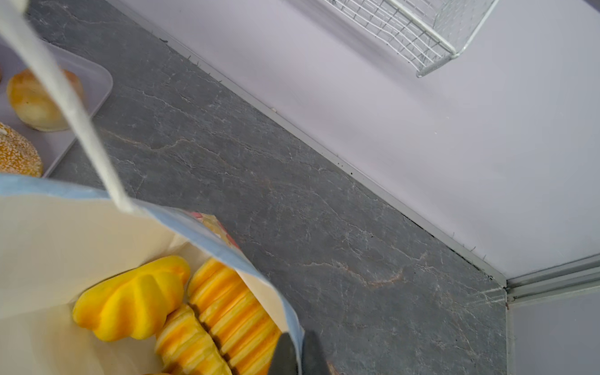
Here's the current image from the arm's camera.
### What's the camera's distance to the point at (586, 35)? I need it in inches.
12.9 in

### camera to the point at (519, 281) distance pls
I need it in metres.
0.600 m

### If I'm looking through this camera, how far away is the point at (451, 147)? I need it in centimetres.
47.9 cm

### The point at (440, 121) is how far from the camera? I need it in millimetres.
457 mm

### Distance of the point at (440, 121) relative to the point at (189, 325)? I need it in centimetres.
41.8 cm

